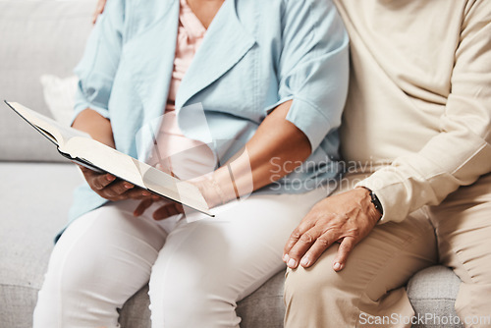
Input: Length of the open book at (111, 160) (longest side)?
Options: 0.37 m | 0.18 m
Output: 0.37 m
Input: Of the jacket sleeve cuff at (306, 120) and the open book at (111, 160), which is a longer way from the camera?
Options: the open book | the jacket sleeve cuff
Output: the jacket sleeve cuff
Input: How far off is the jacket sleeve cuff at (306, 120) from the open book at (111, 160)?
Options: 0.60 m | 0.39 m | 0.93 m
Output: 0.39 m
